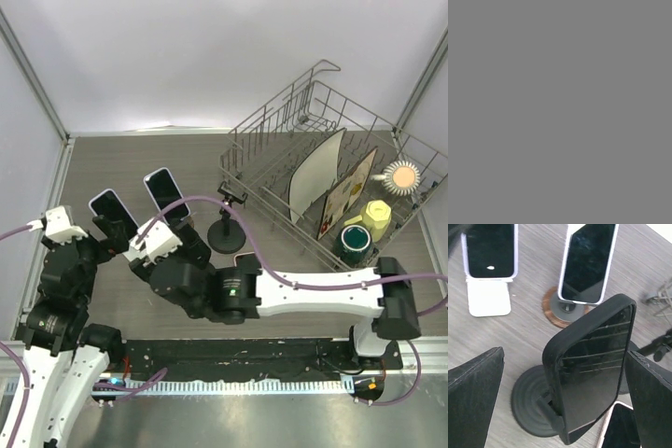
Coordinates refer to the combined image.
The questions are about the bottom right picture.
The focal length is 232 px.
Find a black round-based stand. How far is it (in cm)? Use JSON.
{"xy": [528, 409], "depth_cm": 34.7}
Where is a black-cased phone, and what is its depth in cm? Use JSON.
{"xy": [590, 361], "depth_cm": 15.0}
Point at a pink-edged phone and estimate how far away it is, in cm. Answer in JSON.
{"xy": [619, 438], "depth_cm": 37.9}
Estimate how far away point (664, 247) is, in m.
0.613
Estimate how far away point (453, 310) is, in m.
0.382
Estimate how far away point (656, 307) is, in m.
0.526
